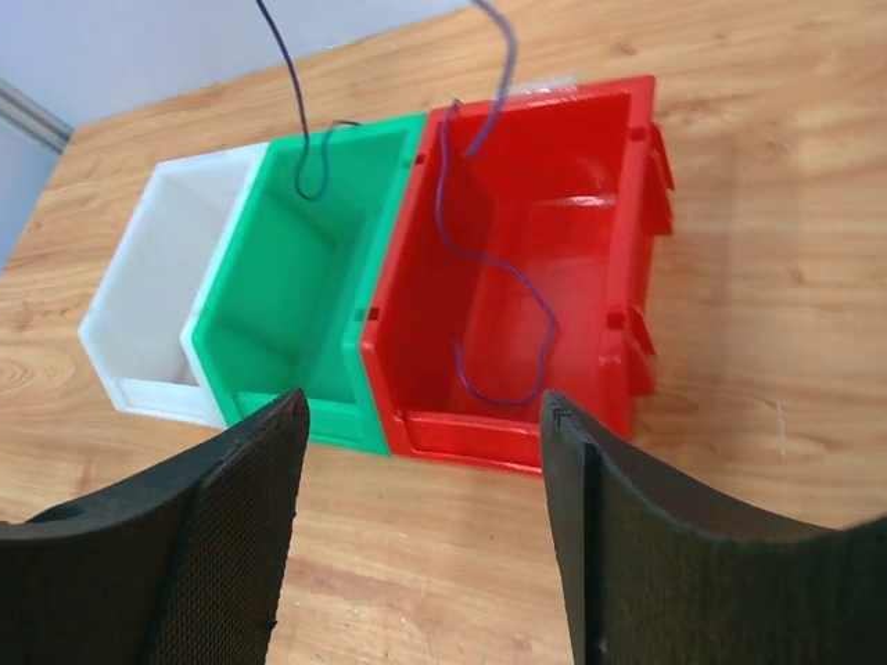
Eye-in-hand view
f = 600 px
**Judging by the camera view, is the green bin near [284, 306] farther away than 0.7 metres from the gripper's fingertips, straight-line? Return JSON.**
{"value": false}

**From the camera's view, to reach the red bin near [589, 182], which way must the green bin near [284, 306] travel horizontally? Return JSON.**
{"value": "right"}

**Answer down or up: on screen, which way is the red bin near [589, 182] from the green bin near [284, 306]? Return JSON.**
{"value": "up"}

